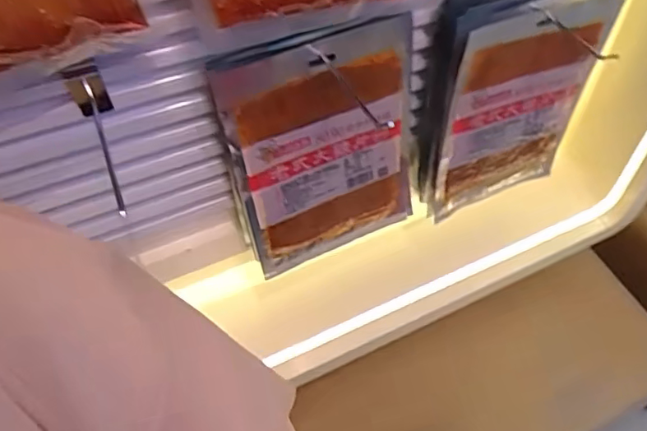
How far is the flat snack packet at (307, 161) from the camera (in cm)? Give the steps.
Endpoints: (305, 33), (359, 237)
Real size ≈ 19.9 cm
Apparent size = √((359 - 305)² + (237 - 33)²) = 211 px
Focal length ≈ 560 px
Distance from the camera = focal length · real size / apparent size = 560 · 19.9 / 211 = 52.8 cm
